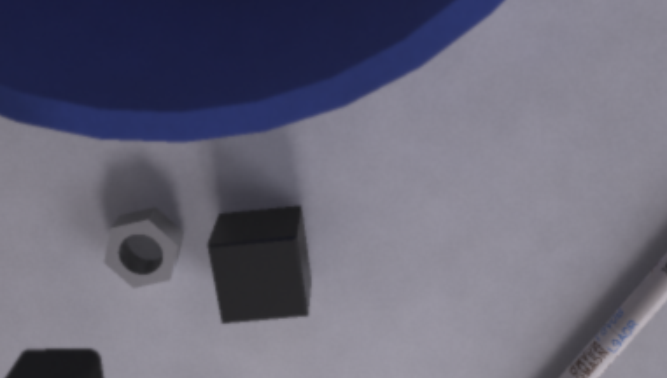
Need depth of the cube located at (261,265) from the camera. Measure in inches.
Estimated at 7.6 in.
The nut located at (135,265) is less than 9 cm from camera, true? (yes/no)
no
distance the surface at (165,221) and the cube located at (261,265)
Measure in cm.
It comes to 3.0 cm.
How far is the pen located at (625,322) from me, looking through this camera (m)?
Looks like 0.210 m.
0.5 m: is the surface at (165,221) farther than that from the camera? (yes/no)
no
